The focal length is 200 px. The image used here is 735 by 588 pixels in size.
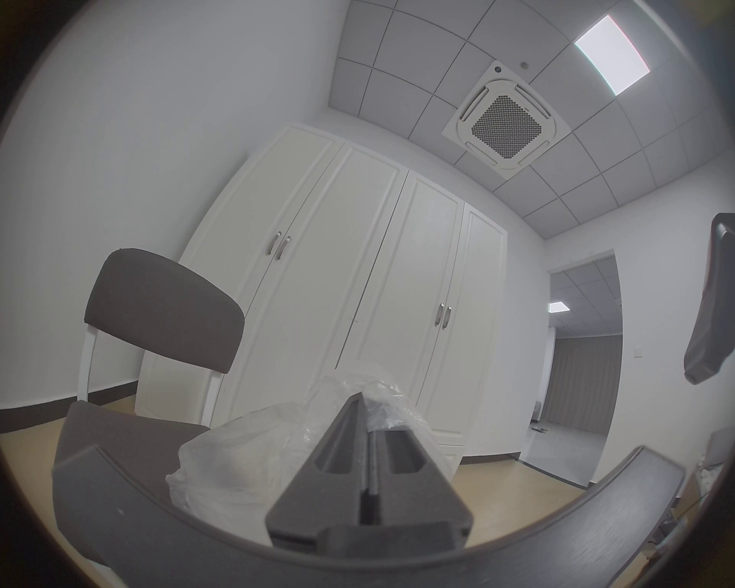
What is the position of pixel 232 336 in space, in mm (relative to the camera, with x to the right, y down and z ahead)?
(-358, 110, 458)

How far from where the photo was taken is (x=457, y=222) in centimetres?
103.9

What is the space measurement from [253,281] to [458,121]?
2.18m

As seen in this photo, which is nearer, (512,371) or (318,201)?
(318,201)

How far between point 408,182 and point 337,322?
83.4cm

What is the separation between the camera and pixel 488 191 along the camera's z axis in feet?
6.76

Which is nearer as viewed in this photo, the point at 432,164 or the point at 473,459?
the point at 473,459

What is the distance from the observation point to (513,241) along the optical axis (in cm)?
201.3

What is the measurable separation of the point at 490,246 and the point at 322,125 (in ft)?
6.22

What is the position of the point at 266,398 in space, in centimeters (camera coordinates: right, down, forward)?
(-38.6, 39.7, 65.6)

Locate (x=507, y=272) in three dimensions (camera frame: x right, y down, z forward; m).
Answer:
(1.494, -0.243, 1.854)

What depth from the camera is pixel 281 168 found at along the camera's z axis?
82.3 centimetres

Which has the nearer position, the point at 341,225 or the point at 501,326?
the point at 341,225

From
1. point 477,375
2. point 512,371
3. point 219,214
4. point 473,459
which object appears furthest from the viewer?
point 512,371

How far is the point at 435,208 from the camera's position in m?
1.01

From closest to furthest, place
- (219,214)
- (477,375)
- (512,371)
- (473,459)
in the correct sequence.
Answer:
(219,214)
(477,375)
(473,459)
(512,371)

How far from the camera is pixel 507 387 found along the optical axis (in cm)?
163.3

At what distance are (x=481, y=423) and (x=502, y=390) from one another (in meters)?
0.39

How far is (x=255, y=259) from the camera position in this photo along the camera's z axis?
0.73m

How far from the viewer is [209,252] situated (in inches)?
26.77

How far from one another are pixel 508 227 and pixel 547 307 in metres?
1.17

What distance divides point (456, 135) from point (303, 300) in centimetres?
214.0

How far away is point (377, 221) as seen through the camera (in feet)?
2.96
